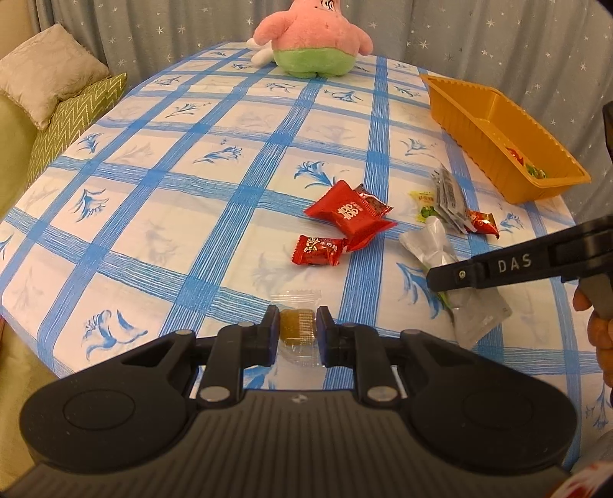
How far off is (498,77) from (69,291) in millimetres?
1066

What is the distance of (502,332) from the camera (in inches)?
7.48

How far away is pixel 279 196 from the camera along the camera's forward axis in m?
0.276

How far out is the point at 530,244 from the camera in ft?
0.375

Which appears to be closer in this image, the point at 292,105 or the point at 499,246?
the point at 499,246

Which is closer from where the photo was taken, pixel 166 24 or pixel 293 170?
pixel 293 170

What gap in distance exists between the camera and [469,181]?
0.318 metres

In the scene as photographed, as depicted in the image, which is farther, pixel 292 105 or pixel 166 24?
pixel 166 24

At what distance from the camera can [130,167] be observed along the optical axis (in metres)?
0.298

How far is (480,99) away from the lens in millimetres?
415

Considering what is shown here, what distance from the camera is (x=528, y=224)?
0.903 feet

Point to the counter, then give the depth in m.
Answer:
(199,161), 0.307 m

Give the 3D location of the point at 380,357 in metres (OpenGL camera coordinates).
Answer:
(0.024, -0.034, -0.077)

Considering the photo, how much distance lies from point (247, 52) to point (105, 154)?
0.488m

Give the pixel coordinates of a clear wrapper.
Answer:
[298,326]

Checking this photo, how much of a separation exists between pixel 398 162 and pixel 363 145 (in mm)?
51

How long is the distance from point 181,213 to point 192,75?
410mm

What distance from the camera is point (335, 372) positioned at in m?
0.175

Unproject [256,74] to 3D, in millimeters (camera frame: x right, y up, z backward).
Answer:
(-83, 329, -489)
